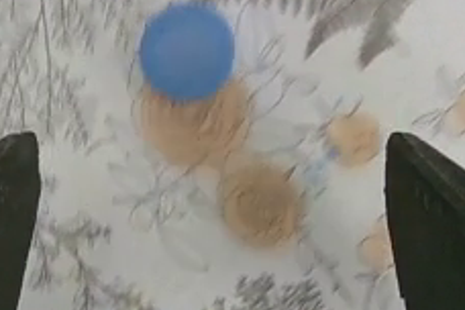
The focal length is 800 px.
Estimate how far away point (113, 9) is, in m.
0.293
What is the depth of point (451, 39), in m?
0.275
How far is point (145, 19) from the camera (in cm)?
29.1
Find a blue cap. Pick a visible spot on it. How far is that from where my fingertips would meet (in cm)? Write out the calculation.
Where the fingertips would meet: pixel (209, 155), depth ≈ 14.9 cm
Blue cap: pixel (186, 47), depth ≈ 28.7 cm
Ahead = object depth - fingertip depth = 28.7 - 14.9 = 13.8 cm
Right of the fingertips ≈ -0.9 cm
Down from the fingertips ≈ -2.0 cm
Total distance = √(ahead² + right² + down²) = √(13.8² + (-0.9)² + (-2.0)²) = 14.0 cm
